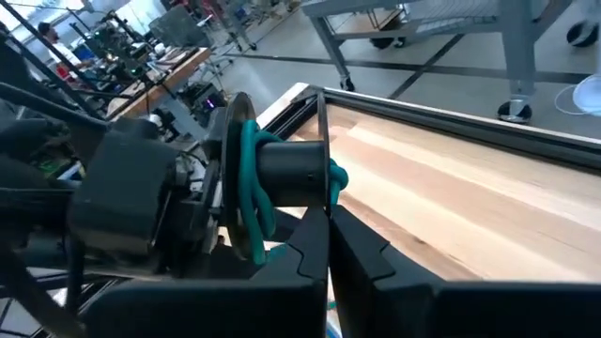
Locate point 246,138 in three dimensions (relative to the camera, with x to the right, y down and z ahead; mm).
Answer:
(-22, -11, 125)

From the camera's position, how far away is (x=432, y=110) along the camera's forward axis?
43.5cm

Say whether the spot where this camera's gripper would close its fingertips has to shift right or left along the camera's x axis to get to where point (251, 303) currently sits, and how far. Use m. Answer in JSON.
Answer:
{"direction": "left", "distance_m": 0.016}

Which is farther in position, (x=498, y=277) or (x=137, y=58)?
(x=137, y=58)

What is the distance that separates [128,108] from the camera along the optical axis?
1762 mm

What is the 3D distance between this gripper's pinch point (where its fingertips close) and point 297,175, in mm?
22

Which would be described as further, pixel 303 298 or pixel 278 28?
pixel 278 28

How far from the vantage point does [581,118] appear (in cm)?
118.3

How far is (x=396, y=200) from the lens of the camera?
14.62 inches

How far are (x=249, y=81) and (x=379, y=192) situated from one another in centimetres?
354.0

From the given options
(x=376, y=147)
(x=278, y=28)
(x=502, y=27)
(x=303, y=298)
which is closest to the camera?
(x=303, y=298)

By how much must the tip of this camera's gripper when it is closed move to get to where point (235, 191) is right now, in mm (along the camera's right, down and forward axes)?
(-35, -9, 8)

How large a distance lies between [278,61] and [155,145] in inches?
146.88

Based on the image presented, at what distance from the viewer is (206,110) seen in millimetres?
2475

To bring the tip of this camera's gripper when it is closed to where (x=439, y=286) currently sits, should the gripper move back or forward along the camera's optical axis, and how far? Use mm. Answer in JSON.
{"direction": "back", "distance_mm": 72}

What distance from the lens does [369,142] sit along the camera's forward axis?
1.561ft

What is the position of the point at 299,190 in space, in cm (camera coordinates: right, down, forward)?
(0.0, 1.0, 12.3)

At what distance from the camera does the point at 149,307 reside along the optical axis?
34mm

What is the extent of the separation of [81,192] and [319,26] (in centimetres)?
200.1

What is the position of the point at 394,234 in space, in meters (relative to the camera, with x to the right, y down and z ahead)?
(0.107, 0.076, 0.340)

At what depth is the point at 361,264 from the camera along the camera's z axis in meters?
0.07

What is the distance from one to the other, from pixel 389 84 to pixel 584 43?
97.4cm

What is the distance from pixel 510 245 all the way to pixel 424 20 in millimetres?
1382

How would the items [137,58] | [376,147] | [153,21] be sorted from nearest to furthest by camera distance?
[376,147]
[137,58]
[153,21]

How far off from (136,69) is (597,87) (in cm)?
232.8

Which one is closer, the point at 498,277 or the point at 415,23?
the point at 498,277

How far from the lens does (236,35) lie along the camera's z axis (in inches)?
194.37
